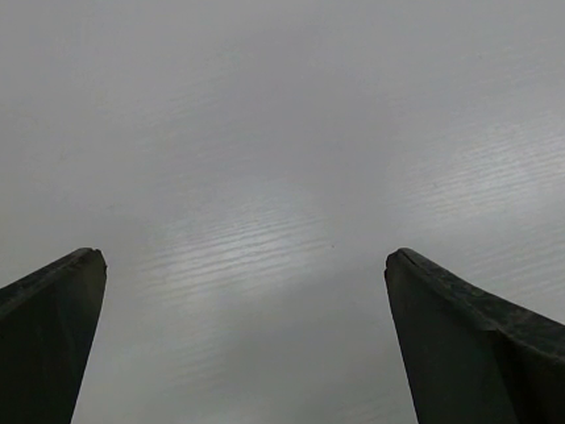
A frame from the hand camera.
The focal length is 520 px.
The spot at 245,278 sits 11.4 inches from the camera.
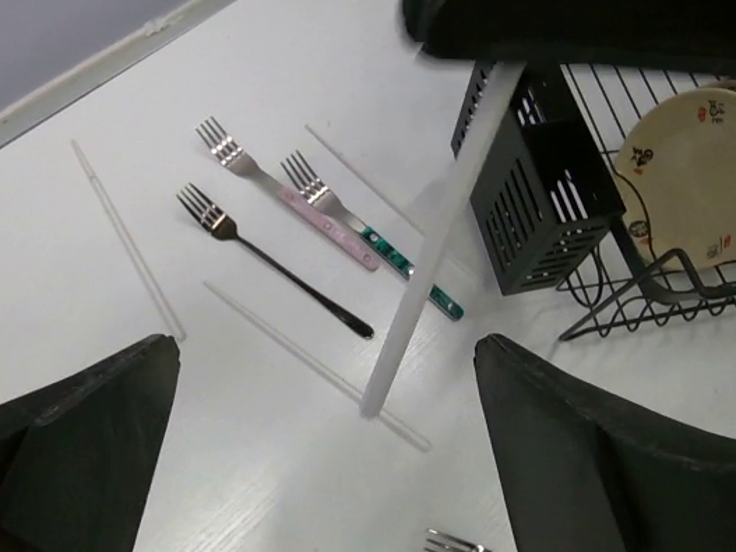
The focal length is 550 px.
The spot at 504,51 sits 4.9 inches from the camera.
